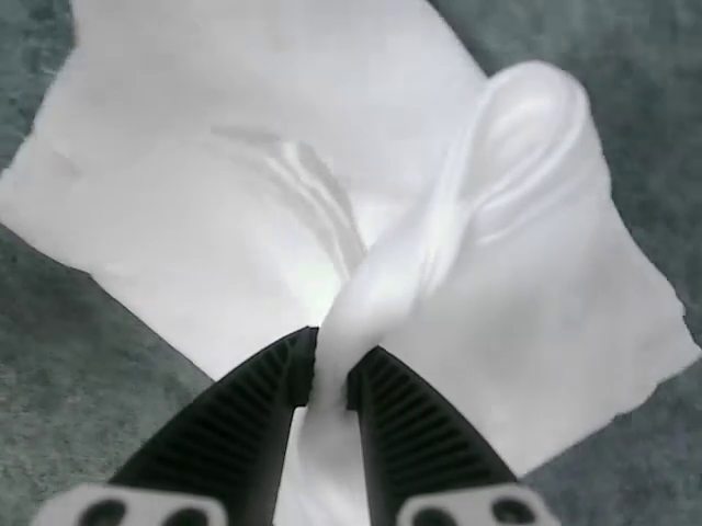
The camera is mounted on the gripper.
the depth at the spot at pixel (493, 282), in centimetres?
It's roughly 14.7 centimetres from the lens.

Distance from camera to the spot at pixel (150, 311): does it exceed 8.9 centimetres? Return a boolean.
true

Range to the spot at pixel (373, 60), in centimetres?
14.3 centimetres from the camera.

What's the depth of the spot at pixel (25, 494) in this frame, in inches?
Estimated at 8.4 inches.

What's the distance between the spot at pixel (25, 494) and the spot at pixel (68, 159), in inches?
6.0 inches

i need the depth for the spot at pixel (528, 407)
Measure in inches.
The spot at pixel (528, 407) sits about 6.5 inches away.

